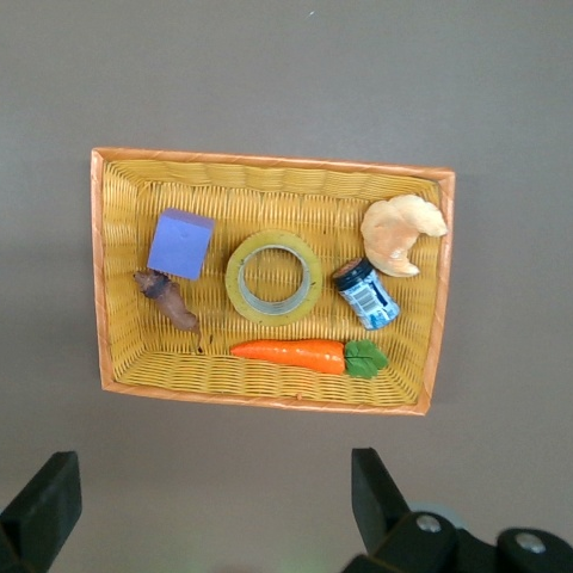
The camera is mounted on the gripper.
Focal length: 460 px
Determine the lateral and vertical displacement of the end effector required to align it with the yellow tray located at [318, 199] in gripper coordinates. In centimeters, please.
right: 10cm; up: 12cm
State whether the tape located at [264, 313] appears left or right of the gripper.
right
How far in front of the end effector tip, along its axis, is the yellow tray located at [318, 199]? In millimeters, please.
~408mm
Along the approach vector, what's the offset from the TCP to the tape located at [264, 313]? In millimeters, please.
~386mm
